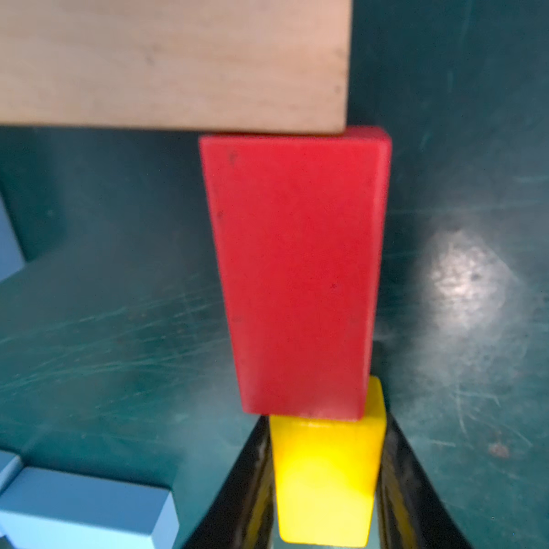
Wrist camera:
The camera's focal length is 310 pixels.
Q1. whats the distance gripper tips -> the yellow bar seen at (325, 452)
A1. 1.9 centimeters away.

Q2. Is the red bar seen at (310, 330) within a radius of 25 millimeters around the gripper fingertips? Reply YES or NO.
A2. NO

